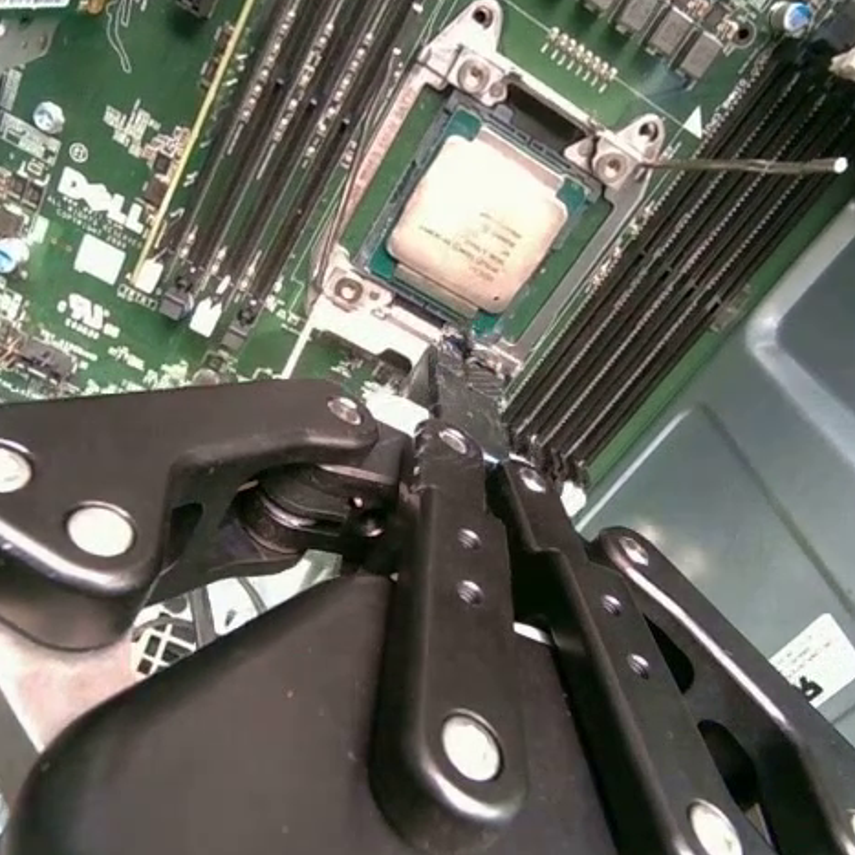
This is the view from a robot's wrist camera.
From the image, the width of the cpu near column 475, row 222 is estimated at 0.042 m.
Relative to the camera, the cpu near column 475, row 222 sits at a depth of 0.209 m.
